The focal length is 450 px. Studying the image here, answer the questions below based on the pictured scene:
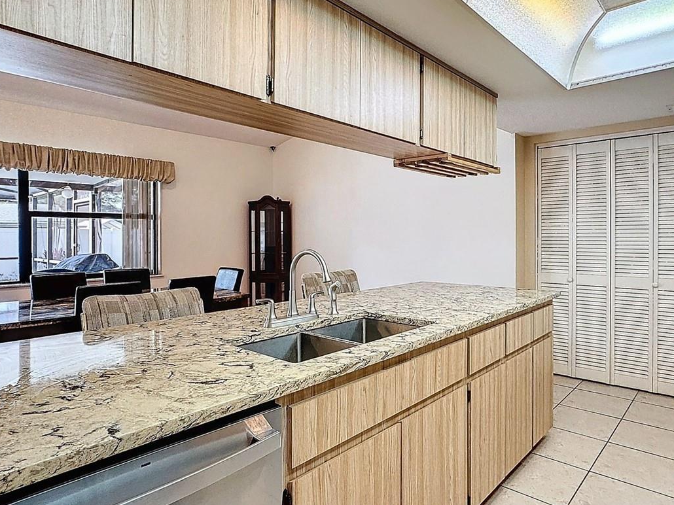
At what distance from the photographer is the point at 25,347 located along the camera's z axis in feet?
5.44

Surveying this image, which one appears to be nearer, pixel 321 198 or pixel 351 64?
pixel 351 64

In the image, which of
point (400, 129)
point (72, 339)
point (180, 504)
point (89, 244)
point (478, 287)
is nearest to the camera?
point (180, 504)

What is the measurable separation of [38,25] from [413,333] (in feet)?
4.77

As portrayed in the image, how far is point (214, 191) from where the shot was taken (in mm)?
6238

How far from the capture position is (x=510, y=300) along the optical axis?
2.58 metres

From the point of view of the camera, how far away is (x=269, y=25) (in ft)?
5.19

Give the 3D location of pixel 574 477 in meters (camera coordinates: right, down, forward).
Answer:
(1.31, 1.24, 2.38)

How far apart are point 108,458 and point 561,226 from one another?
3.95m

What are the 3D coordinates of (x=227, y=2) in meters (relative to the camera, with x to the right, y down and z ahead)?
(-0.35, -0.82, 1.46)

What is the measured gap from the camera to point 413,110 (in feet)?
7.36

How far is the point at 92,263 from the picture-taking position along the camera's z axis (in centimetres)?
526

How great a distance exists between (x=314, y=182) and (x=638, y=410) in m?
4.56

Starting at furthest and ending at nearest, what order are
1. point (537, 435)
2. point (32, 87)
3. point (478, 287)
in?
point (32, 87) → point (478, 287) → point (537, 435)

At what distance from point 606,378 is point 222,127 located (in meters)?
4.95

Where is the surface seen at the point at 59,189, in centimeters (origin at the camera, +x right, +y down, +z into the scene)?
(-301, -71, 519)

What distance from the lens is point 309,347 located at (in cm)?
195

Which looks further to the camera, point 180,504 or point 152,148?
point 152,148

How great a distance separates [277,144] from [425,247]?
3064mm

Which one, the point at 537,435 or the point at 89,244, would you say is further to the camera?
the point at 89,244

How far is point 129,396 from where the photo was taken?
1147 mm

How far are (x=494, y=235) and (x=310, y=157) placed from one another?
10.0 feet

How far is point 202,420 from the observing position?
1042 millimetres
